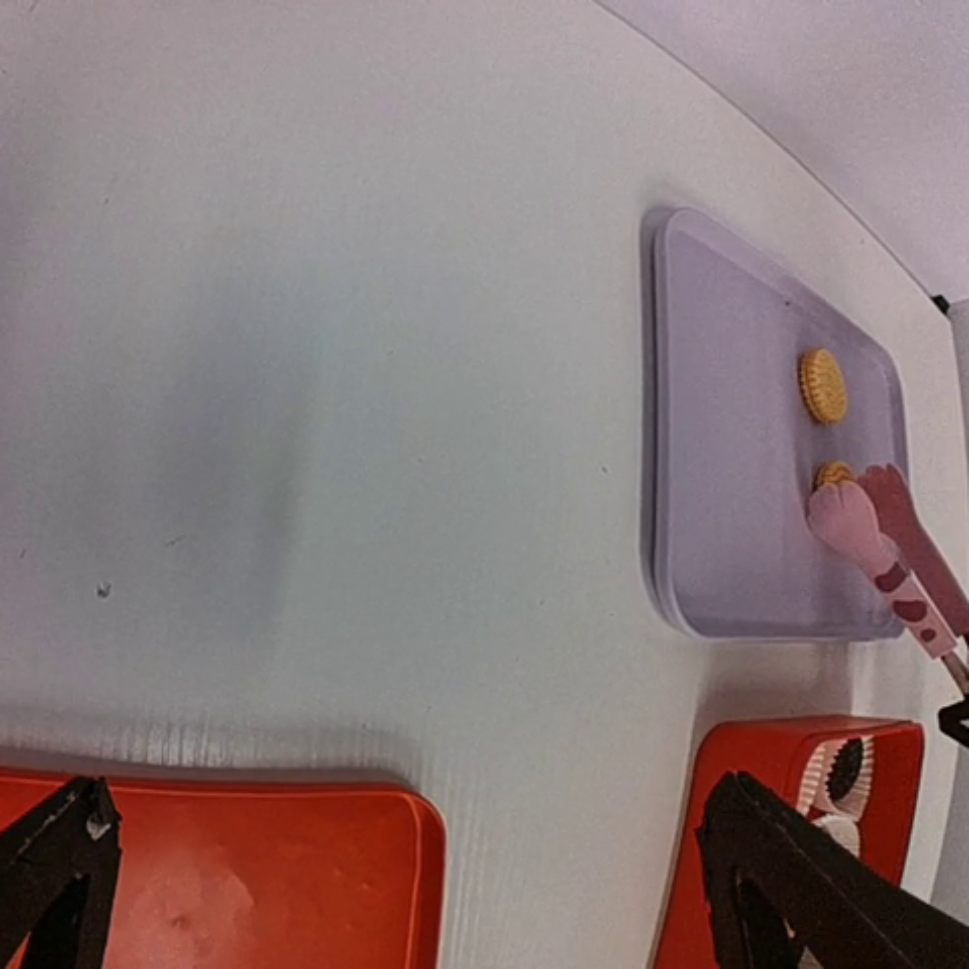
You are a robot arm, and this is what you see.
**Question:** To close the sideways distance to the orange lid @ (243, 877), should the arm shift left or right as seen by the wrist camera?
**Answer:** Left

**Question:** Could a small rightward step, from the camera's view, help line the gripper up with the orange lid?
**Answer:** No

